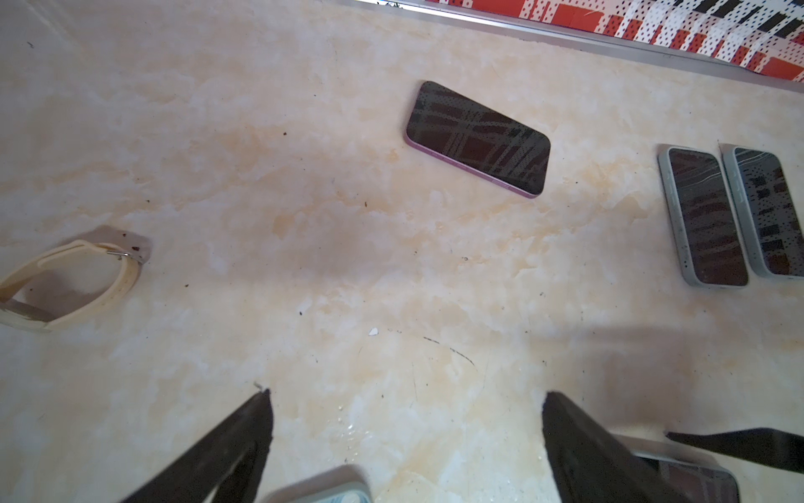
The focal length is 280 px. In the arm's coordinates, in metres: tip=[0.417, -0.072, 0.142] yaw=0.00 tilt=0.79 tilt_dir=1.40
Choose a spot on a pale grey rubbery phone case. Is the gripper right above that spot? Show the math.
Pale grey rubbery phone case: at (674, 205)
Going straight down, the gripper lands at: (375, 375)
Offset right in the picture ~ 0.314 m
Offset up in the picture ~ 0.152 m
Picture right, in the arm's axes = (cos(yaw), sin(yaw)) = (cos(0.00), sin(0.00)) = (1.000, 0.000)
Picture up, in the arm's axes = (-sin(yaw), cos(yaw)) = (0.000, 1.000)
Move = offset right * picture right + offset up * picture up = 0.314 * (1.000, 0.000) + 0.152 * (0.000, 1.000) = (0.314, 0.152) m
New position = tip + move = (0.417, -0.072) + (0.314, 0.152) = (0.731, 0.080) m
Distance to move = sqrt(0.314**2 + 0.152**2) = 0.349 m
Lined up (within 0.02 m)? 0.349 >= 0.02, so no
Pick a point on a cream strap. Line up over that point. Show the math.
Cream strap: at (85, 248)
Going straight down, the gripper lands at: (375, 375)
Offset right in the picture ~ -0.197 m
Offset up in the picture ~ 0.079 m
Picture right, in the arm's axes = (cos(yaw), sin(yaw)) = (cos(0.00), sin(0.00)) = (1.000, 0.000)
Picture up, in the arm's axes = (-sin(yaw), cos(yaw)) = (0.000, 1.000)
Move = offset right * picture right + offset up * picture up = -0.197 * (1.000, 0.000) + 0.079 * (0.000, 1.000) = (-0.197, 0.079) m
New position = tip + move = (0.417, -0.072) + (-0.197, 0.079) = (0.220, 0.007) m
Distance to move = sqrt((-0.197)**2 + 0.079**2) = 0.212 m
Lined up before the move (within 0.02 m)? 0.212 >= 0.02, so no
